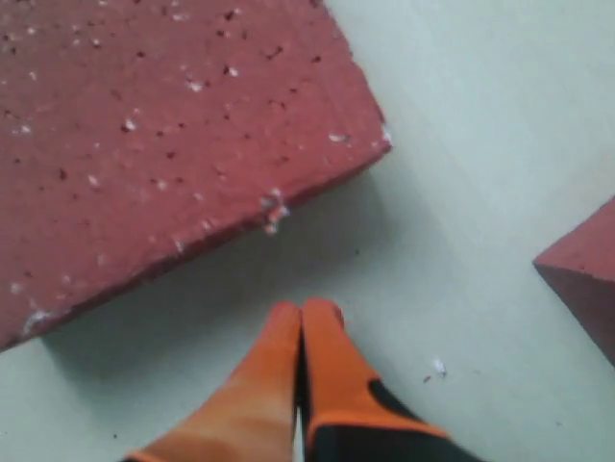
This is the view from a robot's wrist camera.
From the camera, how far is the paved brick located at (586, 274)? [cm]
12.1 centimeters
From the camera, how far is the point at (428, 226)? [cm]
14.9 centimeters
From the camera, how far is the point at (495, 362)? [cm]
14.9 centimeters
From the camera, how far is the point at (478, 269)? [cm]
14.9 centimeters
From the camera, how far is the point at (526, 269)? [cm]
14.9 centimeters
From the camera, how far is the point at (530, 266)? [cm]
14.9 centimeters
